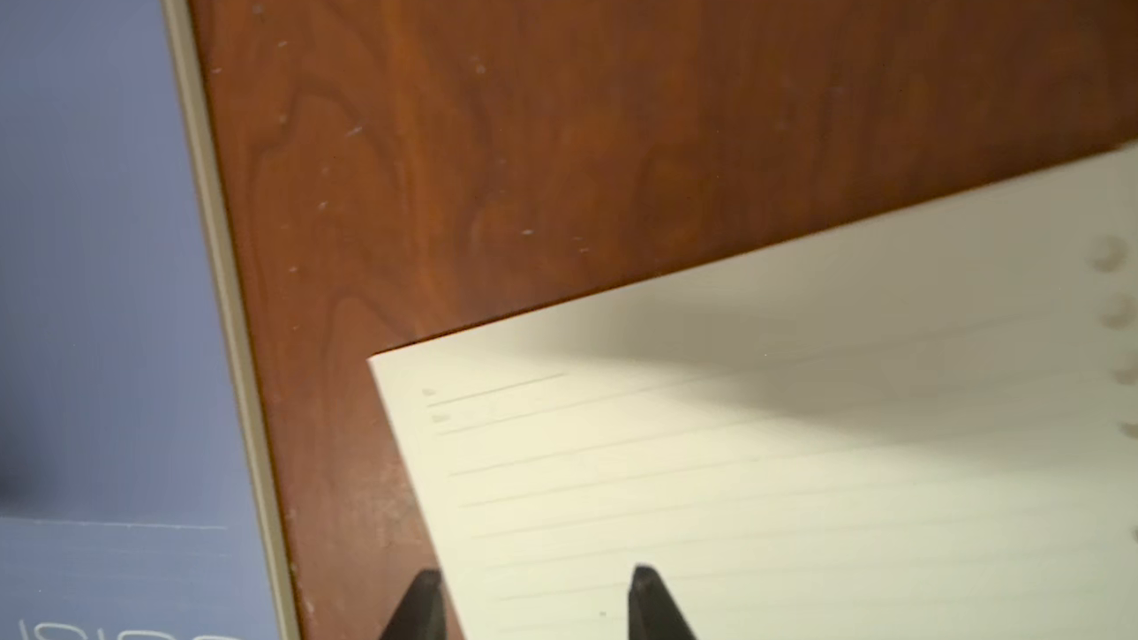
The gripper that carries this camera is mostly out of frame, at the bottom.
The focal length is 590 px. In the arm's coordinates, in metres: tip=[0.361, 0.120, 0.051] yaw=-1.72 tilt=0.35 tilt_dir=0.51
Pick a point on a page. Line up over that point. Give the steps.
Page: at (849, 423)
Spot straight below the gripper: (591, 479)
Gap right in the image ≈ 0.052 m
Gap up in the image ≈ 0.018 m
Image right, in the arm's axes = (cos(yaw), sin(yaw)) = (cos(-1.72), sin(-1.72)) = (-0.149, -0.989)
Image up, in the arm's axes = (-sin(yaw), cos(yaw)) = (0.989, -0.149)
Move = gap right · image right + gap up · image up = 0.052 · (-0.149, -0.989) + 0.018 · (0.989, -0.149) = (0.010, -0.054) m
Goal = tip + move = (0.361, 0.120) + (0.010, -0.054) = (0.371, 0.066) m
Distance to move = √(0.010² + (-0.054)²) = 0.055 m
Lined up to begin with (within 0.02 m)? 0.055 ≥ 0.02, so no
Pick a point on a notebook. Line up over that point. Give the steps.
Notebook: at (997, 448)
Spot straight below the gripper: (591, 479)
Gap right in the image ≈ 0.079 m
Gap up in the image ≈ 0.016 m
Image right, in the arm's axes = (cos(yaw), sin(yaw)) = (cos(-1.72), sin(-1.72)) = (-0.149, -0.989)
Image up, in the arm's axes = (-sin(yaw), cos(yaw)) = (0.989, -0.149)
Move = gap right · image right + gap up · image up = 0.079 · (-0.149, -0.989) + 0.016 · (0.989, -0.149) = (0.004, -0.081) m
Goal = tip + move = (0.361, 0.120) + (0.004, -0.081) = (0.365, 0.039) m
Distance to move = √(0.004² + (-0.081)²) = 0.081 m
Lined up to begin with (within 0.02 m)? 0.081 ≥ 0.02, so no
